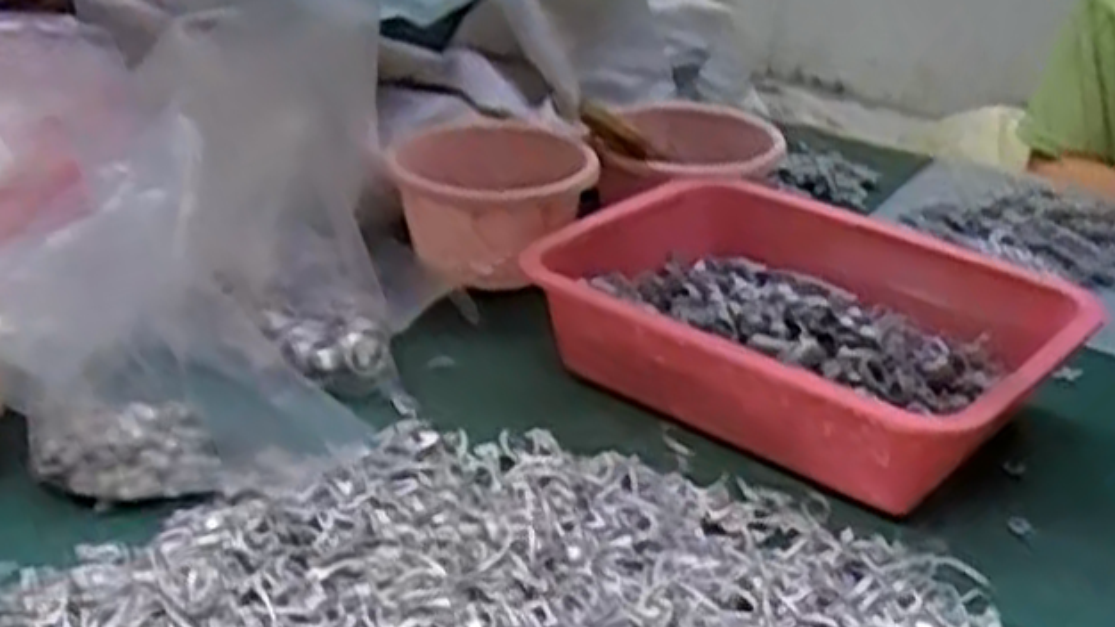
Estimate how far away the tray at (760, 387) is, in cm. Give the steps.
Edge pixels: (528, 248), (1017, 409)
Real span ≈ 30.7 cm
Span in pixels = √((1017 − 528)² + (409 − 248)²) = 515 px
Focal length ≈ 1320 px
Depth = focal length × real span / span in pixels = 1320 × 30.7 / 515 = 78.7 cm
